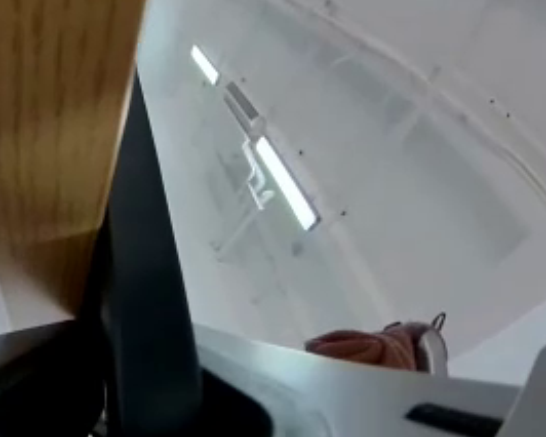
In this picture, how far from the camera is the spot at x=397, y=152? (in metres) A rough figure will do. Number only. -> 2.9
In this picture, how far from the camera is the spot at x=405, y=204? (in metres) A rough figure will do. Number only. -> 2.9
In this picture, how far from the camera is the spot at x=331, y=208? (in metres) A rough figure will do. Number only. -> 3.5
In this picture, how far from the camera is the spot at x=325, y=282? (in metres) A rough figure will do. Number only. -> 3.4
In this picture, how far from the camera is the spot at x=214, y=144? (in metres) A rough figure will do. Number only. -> 4.7
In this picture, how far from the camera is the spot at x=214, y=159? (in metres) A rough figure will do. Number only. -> 4.7
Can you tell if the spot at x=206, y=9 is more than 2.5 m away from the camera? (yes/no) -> Yes
